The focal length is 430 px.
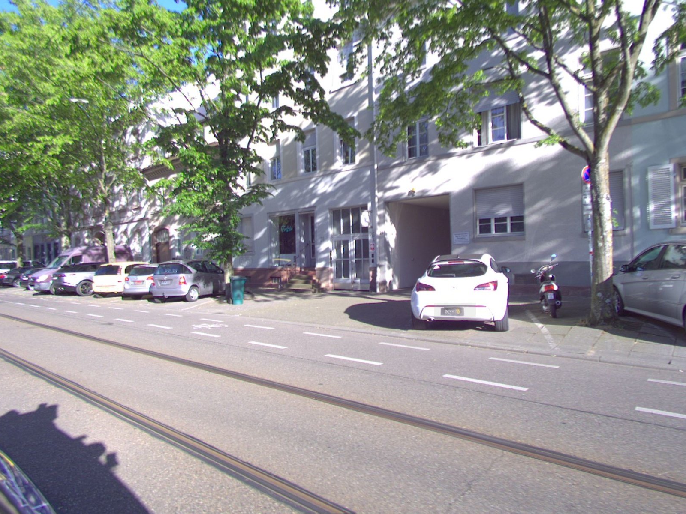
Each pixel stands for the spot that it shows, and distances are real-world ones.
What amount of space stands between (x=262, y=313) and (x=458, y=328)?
6.31m

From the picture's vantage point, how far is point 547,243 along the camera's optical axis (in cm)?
1274

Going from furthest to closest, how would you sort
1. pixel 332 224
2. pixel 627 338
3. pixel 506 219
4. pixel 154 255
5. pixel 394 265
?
1. pixel 154 255
2. pixel 332 224
3. pixel 394 265
4. pixel 506 219
5. pixel 627 338

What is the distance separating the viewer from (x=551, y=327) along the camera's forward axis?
8.15 m

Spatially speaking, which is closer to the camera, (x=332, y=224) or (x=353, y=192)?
(x=353, y=192)

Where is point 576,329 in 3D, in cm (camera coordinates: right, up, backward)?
(422, -126, -771)

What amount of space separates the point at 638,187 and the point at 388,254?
8293mm

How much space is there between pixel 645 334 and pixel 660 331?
1.23 feet

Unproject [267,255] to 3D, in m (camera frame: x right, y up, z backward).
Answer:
(-3.74, 0.10, -21.17)

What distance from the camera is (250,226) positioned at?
2229 cm

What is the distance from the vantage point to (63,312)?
48.6 ft

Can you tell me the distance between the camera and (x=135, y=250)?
30.8 metres

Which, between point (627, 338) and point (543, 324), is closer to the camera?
point (627, 338)

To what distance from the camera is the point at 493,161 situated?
45.0 feet

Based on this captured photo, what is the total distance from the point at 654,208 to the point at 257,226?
53.5 ft

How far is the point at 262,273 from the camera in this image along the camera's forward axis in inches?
843

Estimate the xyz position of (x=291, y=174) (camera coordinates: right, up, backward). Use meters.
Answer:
(-2.41, 3.72, -19.95)

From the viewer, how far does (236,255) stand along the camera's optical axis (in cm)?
1473

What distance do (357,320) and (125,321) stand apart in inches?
252

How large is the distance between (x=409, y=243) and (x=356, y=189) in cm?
317

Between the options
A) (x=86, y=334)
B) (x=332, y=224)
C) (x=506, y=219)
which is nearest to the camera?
(x=86, y=334)

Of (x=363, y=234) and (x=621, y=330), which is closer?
(x=621, y=330)

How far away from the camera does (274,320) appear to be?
1133 centimetres
